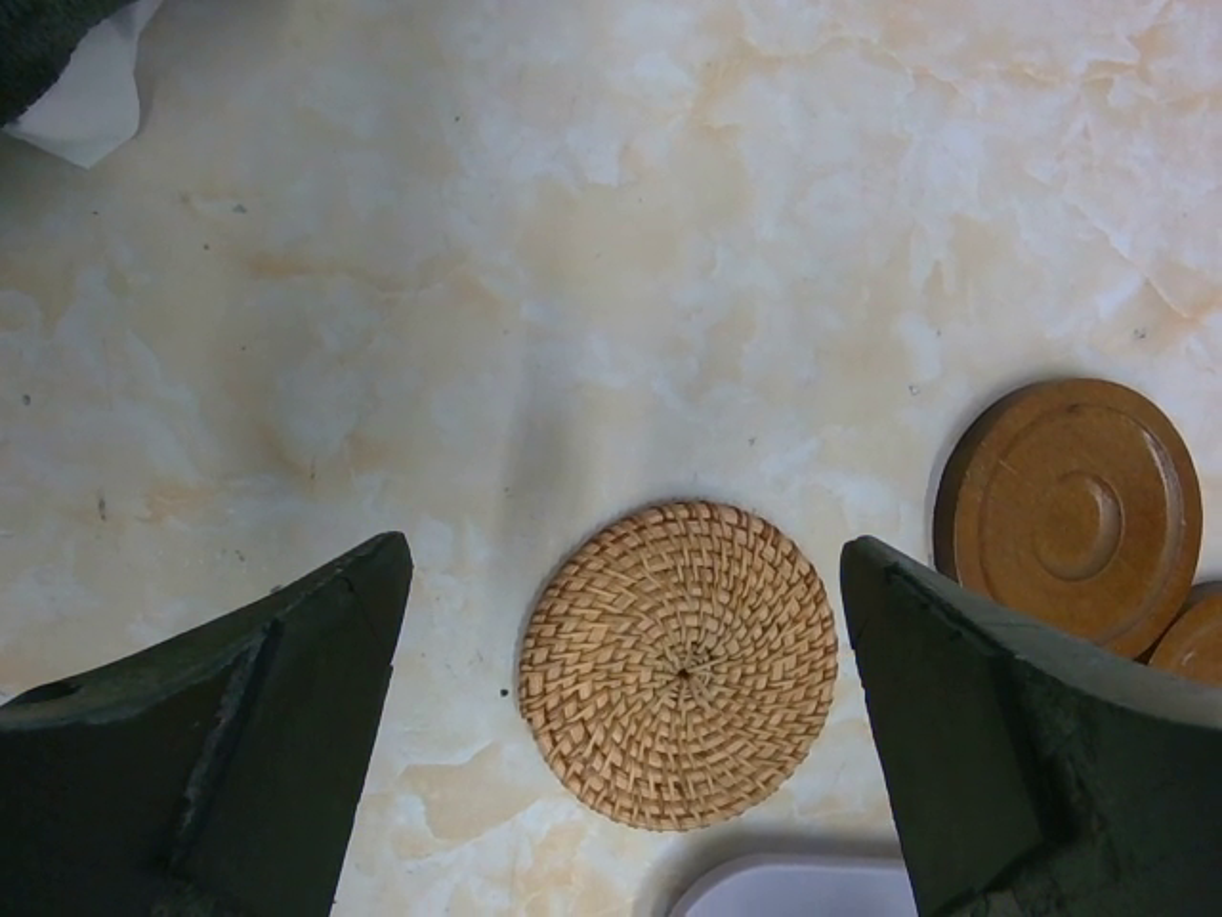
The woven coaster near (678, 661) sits 23.9cm from the camera.
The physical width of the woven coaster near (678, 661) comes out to 10.6cm.
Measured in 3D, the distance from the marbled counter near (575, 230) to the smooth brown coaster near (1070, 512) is 20.3cm.
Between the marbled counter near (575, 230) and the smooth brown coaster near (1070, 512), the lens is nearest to the marbled counter.
